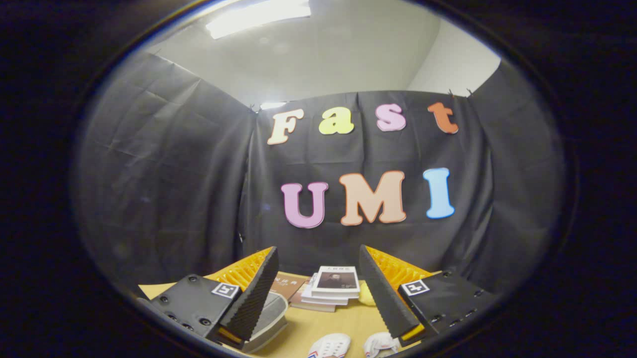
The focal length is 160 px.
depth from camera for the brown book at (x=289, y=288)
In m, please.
about 0.521 m

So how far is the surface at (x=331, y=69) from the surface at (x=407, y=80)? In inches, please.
about 43.6 in

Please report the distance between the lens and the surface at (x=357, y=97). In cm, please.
about 103.4 cm

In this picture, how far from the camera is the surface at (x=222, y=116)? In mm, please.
about 968 mm

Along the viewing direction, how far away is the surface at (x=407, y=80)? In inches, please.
about 66.2 in

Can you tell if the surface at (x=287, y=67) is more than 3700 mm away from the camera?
no

